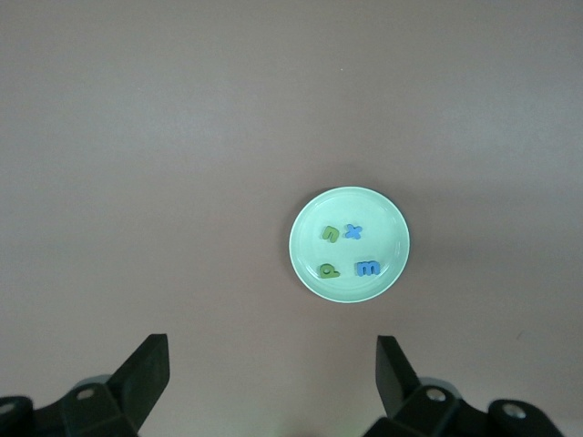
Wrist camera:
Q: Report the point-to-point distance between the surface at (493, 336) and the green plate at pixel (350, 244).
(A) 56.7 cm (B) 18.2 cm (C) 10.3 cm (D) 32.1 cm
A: (D) 32.1 cm
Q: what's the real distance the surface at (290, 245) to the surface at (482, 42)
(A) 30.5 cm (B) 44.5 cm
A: (B) 44.5 cm
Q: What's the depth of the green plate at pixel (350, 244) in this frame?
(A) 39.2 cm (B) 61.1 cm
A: (B) 61.1 cm
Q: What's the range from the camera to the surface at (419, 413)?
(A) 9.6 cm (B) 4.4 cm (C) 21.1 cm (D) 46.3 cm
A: (A) 9.6 cm
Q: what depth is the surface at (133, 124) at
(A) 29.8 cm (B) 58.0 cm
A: (B) 58.0 cm
